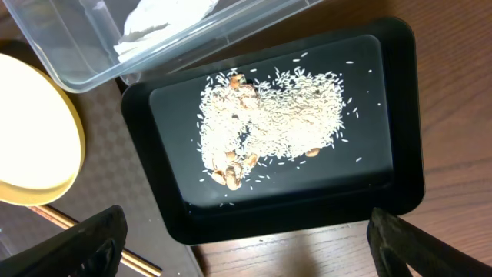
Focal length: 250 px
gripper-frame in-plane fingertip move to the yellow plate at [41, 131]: 25.1 cm to the left, 4.8 cm down
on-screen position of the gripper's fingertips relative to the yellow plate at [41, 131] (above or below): below
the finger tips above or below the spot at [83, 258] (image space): above
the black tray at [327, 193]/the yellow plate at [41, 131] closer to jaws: black tray
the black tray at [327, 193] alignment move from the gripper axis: 9.6 cm to the right, 10.9 cm down
